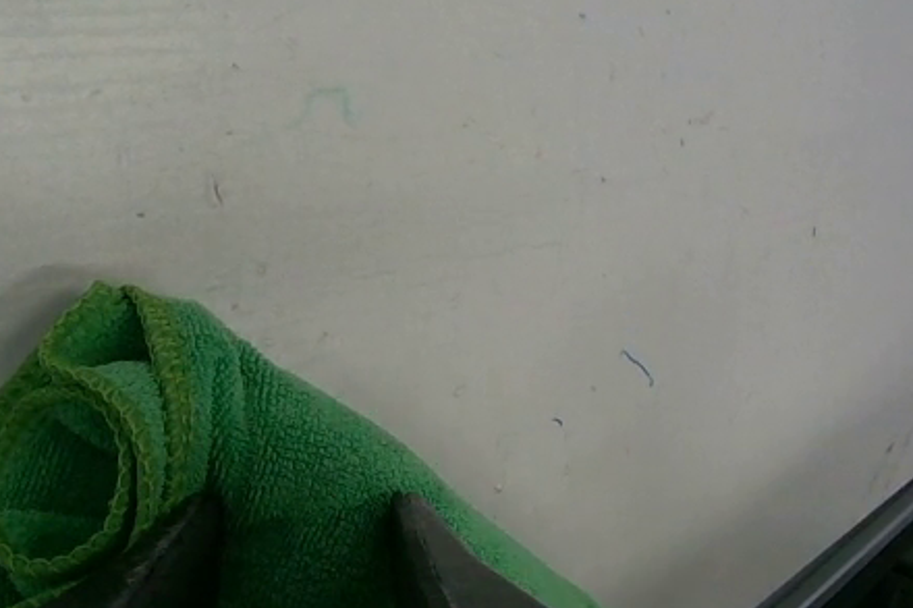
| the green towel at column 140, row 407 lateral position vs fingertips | 2.5 centimeters to the left |
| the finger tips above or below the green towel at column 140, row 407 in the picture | below |
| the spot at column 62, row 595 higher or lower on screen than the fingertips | lower |
